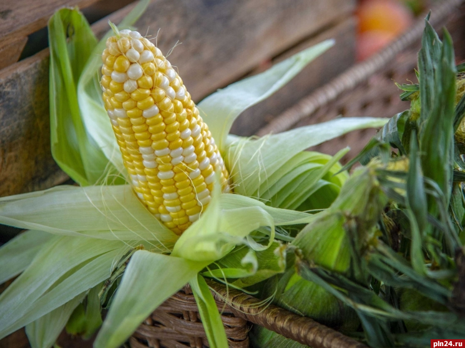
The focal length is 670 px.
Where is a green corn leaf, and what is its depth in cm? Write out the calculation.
Position in the image: (65, 98)
Edge pixels: (64, 8), (80, 184)
Size in pixels = √((80 − 64)² + (184 − 8)²) = 177 px
Physical size ≈ 14.1 cm
Distance from the camera = focal length × physical size ÷ size in pixels = 670 × 14.1 ÷ 177 = 53.4 cm
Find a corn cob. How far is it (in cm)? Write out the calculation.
Position in the image: (158, 131)
Edge pixels: (119, 32), (194, 221)
Size in pixels = √((194 − 119)² + (221 − 32)²) = 203 px
Physical size ≈ 14.0 cm
Distance from the camera = focal length × physical size ÷ size in pixels = 670 × 14.0 ÷ 203 = 46.2 cm
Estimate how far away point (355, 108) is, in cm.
74.1
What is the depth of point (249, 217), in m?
0.420
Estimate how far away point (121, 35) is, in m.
0.442
